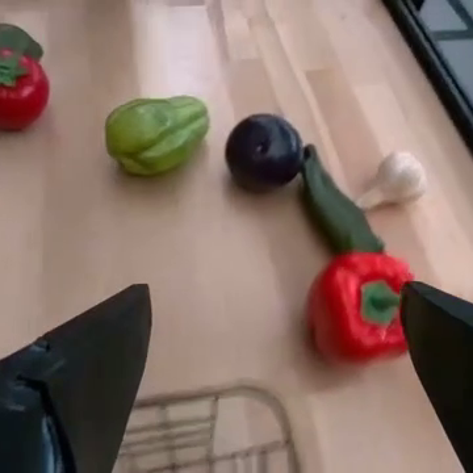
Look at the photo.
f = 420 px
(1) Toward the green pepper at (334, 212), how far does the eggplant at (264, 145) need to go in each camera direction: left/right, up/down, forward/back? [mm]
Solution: right 60 millimetres / down 57 millimetres / forward 2 millimetres
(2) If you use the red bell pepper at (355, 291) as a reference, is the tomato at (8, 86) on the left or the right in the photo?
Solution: left
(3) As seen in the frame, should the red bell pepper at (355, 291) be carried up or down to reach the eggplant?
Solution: up
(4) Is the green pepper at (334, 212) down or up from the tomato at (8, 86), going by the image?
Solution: down
